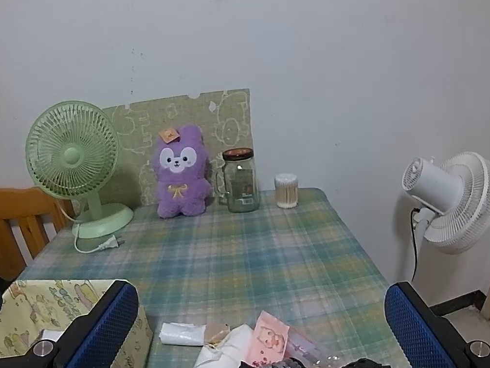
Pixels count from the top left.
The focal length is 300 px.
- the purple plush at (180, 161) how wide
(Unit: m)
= 0.124
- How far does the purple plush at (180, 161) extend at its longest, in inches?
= 7.4
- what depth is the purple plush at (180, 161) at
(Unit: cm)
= 68.8
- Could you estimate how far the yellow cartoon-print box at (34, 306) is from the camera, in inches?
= 12.4
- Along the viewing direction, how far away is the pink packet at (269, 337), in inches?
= 11.6
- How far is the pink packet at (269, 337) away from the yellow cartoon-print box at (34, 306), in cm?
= 33.1
